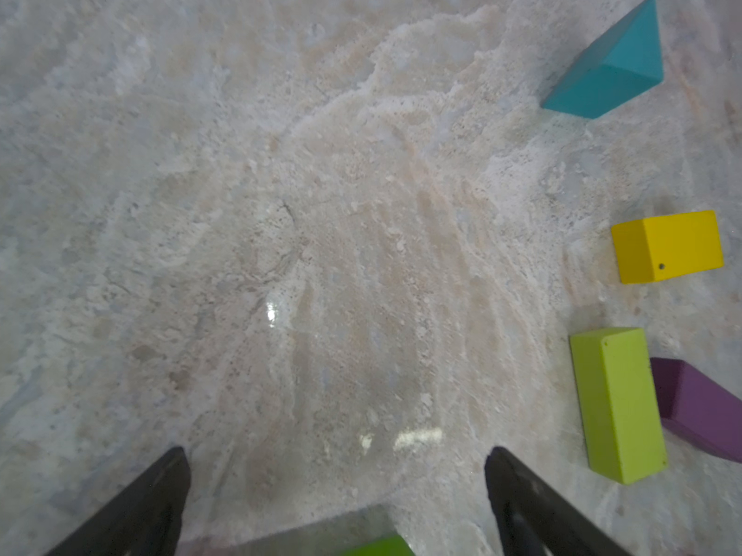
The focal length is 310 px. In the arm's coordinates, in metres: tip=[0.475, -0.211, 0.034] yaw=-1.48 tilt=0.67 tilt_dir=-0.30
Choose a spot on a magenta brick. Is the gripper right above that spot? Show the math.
Magenta brick: at (706, 415)
Going straight down, the gripper lands at: (325, 439)
Error right in the picture ≈ 0.192 m
Error up in the picture ≈ -0.003 m
Picture right, in the arm's axes = (cos(yaw), sin(yaw)) = (cos(-1.48), sin(-1.48)) = (0.091, -0.996)
Picture up, in the arm's axes = (-sin(yaw), cos(yaw)) = (0.996, 0.091)
Move = error right * picture right + error up * picture up = 0.192 * (0.091, -0.996) + (-0.003) * (0.996, 0.091) = (0.014, -0.192) m
New position = tip + move = (0.475, -0.211) + (0.014, -0.192) = (0.489, -0.403) m
Length of the move = sqrt(0.014^2 + (-0.192)^2) = 0.193 m
Lined up (within 0.02 m)? 0.193 >= 0.02, so no
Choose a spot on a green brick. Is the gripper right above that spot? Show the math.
Green brick: at (610, 354)
Going straight down, the gripper lands at: (325, 439)
Error right in the picture ≈ 0.127 m
Error up in the picture ≈ 0.027 m
Picture right, in the arm's axes = (cos(yaw), sin(yaw)) = (cos(-1.48), sin(-1.48)) = (0.091, -0.996)
Picture up, in the arm's axes = (-sin(yaw), cos(yaw)) = (0.996, 0.091)
Move = error right * picture right + error up * picture up = 0.127 * (0.091, -0.996) + 0.027 * (0.996, 0.091) = (0.038, -0.124) m
New position = tip + move = (0.475, -0.211) + (0.038, -0.124) = (0.513, -0.335) m
Length of the move = sqrt(0.038^2 + (-0.124)^2) = 0.130 m
Lined up (within 0.02 m)? 0.130 >= 0.02, so no
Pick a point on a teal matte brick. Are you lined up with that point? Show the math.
Teal matte brick: at (616, 70)
Going straight down, the gripper lands at: (325, 439)
Error right in the picture ≈ 0.123 m
Error up in the picture ≈ 0.142 m
Picture right, in the arm's axes = (cos(yaw), sin(yaw)) = (cos(-1.48), sin(-1.48)) = (0.091, -0.996)
Picture up, in the arm's axes = (-sin(yaw), cos(yaw)) = (0.996, 0.091)
Move = error right * picture right + error up * picture up = 0.123 * (0.091, -0.996) + 0.142 * (0.996, 0.091) = (0.153, -0.110) m
New position = tip + move = (0.475, -0.211) + (0.153, -0.110) = (0.628, -0.321) m
Length of the move = sqrt(0.153^2 + (-0.110)^2) = 0.188 m
Lined up (within 0.02 m)? 0.188 >= 0.02, so no
